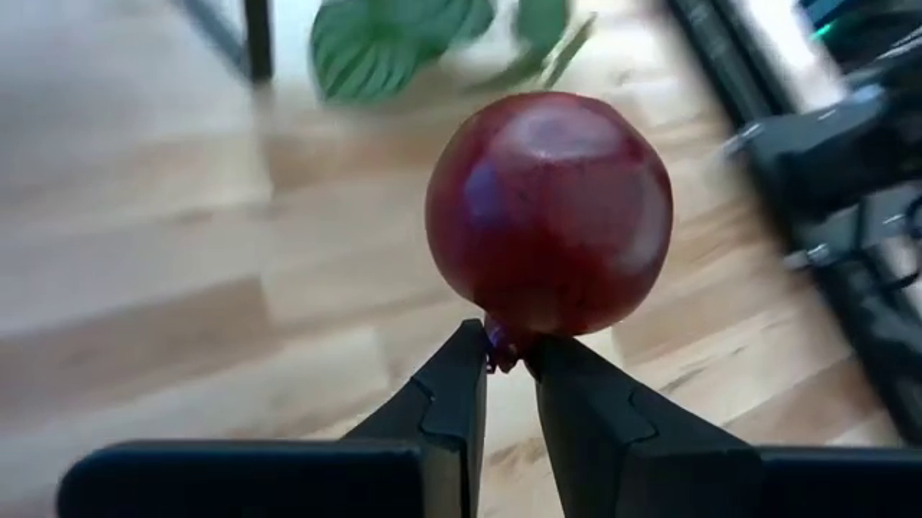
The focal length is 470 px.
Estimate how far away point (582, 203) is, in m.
0.08
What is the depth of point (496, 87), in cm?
33.5
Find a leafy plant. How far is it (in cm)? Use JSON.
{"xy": [379, 38], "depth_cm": 23.9}
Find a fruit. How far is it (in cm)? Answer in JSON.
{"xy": [549, 194], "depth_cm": 7.5}
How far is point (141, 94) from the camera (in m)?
0.26
